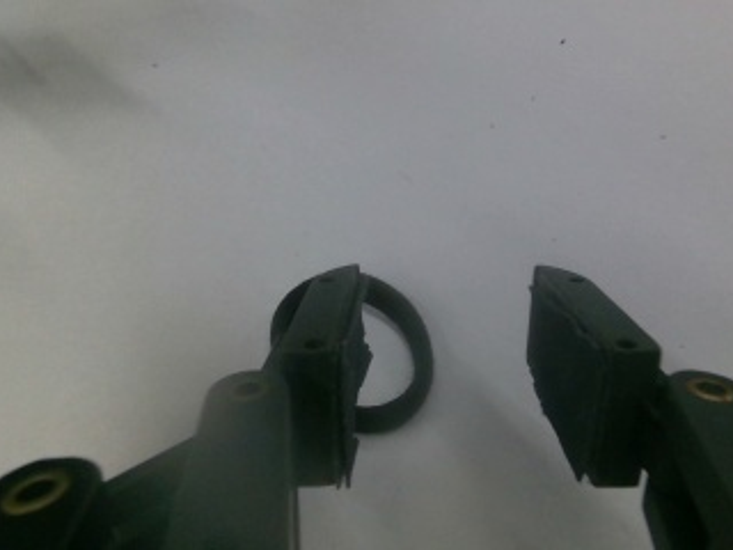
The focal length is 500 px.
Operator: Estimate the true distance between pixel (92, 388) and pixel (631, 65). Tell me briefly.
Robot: Between pixel (92, 388) and pixel (631, 65), the distance is 24.5 centimeters.
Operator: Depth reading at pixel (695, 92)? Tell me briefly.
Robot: The range from the camera to pixel (695, 92) is 19.9 centimeters.
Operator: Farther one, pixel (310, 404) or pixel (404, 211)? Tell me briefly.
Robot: Looking at pixel (310, 404) and pixel (404, 211), the one further back is pixel (404, 211).
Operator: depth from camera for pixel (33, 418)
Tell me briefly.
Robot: In this image, the depth of pixel (33, 418) is roughly 14.0 centimeters.
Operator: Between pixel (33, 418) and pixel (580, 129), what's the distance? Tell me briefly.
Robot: Straight-line distance, pixel (33, 418) to pixel (580, 129): 20.6 centimeters.
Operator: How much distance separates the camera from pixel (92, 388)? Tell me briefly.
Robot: From where the picture was taken, pixel (92, 388) is about 14.3 centimeters away.
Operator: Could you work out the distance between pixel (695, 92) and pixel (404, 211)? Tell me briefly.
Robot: A straight line from pixel (695, 92) to pixel (404, 211) would be 13.9 centimeters long.
